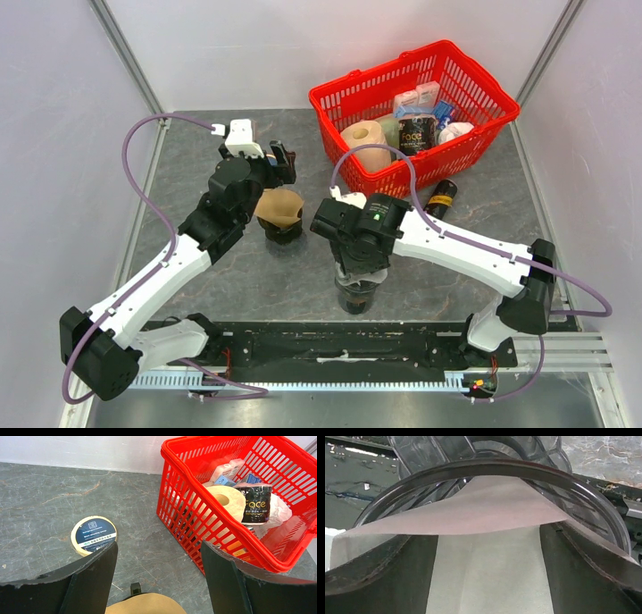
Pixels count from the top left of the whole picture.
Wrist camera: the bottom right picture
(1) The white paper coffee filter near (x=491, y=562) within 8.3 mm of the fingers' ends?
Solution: no
